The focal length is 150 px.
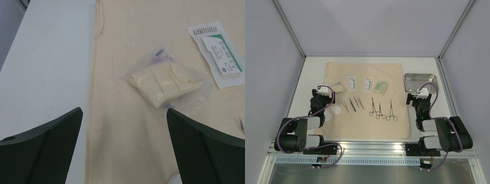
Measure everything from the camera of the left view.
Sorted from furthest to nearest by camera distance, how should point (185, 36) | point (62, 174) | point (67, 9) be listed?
point (67, 9), point (185, 36), point (62, 174)

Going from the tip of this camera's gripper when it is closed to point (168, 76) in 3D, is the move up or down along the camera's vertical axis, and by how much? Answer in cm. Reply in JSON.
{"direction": "up", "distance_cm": 4.4}

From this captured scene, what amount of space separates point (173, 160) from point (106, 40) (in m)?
0.239

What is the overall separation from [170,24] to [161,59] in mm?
90

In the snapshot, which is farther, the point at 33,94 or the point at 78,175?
the point at 33,94

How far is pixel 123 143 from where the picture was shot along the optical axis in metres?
0.198

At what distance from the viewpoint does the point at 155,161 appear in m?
0.182

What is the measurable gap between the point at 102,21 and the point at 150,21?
10.5cm

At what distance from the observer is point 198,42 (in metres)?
0.256

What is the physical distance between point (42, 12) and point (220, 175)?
484 mm

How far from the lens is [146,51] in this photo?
0.266m

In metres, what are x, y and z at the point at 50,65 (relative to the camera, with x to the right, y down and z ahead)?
(-0.144, -0.053, 0.287)

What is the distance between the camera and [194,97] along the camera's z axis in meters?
0.213

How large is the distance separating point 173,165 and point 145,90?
101 millimetres

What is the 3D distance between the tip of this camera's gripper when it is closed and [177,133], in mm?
54

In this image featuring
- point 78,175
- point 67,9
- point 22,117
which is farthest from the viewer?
point 67,9

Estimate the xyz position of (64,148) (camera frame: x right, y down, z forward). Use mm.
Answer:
(-44, 40, 109)

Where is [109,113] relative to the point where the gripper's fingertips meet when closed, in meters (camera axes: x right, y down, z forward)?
(-0.022, 0.010, 0.071)

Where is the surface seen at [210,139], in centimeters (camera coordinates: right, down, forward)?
(4.5, 2.4, 7.8)

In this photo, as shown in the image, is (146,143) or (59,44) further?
(59,44)

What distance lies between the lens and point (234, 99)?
20.4 centimetres

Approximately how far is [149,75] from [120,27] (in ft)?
0.484

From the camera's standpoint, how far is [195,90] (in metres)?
0.218

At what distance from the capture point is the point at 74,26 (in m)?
0.337

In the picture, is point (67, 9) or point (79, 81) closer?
point (79, 81)

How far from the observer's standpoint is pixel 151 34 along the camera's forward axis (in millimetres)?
286

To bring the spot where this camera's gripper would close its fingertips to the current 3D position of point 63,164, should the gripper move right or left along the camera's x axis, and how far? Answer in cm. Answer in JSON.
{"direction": "left", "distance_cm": 4.3}
